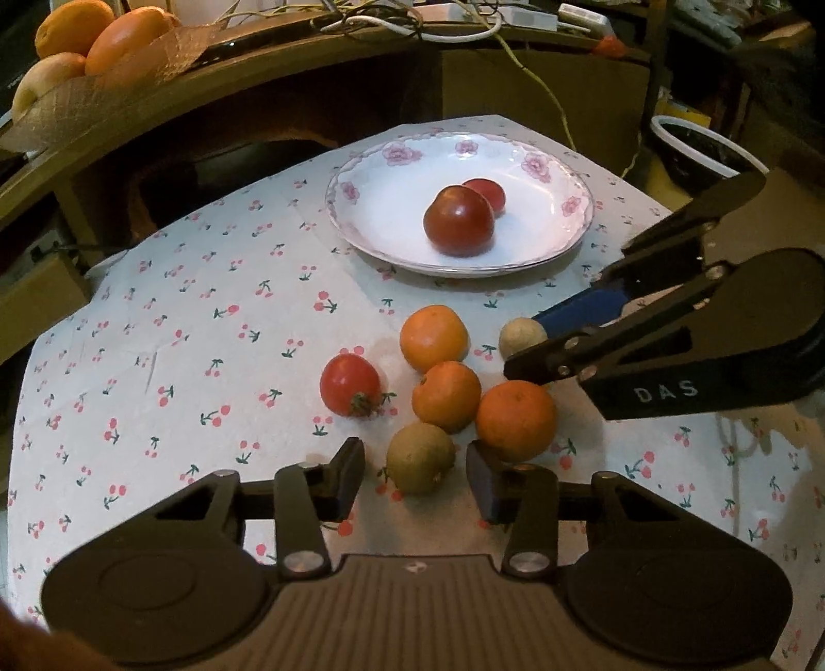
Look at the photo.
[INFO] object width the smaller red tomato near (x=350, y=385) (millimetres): 27
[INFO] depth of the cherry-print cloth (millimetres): 203
